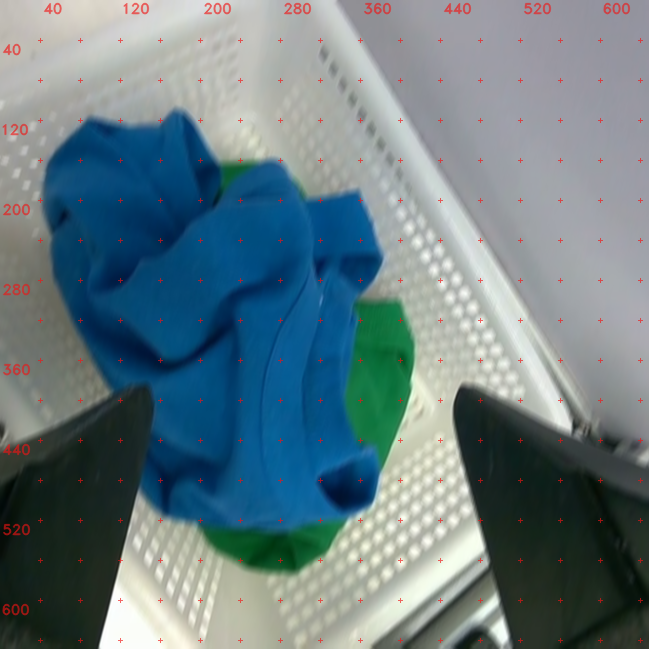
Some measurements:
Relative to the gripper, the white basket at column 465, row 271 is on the right.
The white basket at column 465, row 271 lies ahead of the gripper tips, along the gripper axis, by 0.153 m.
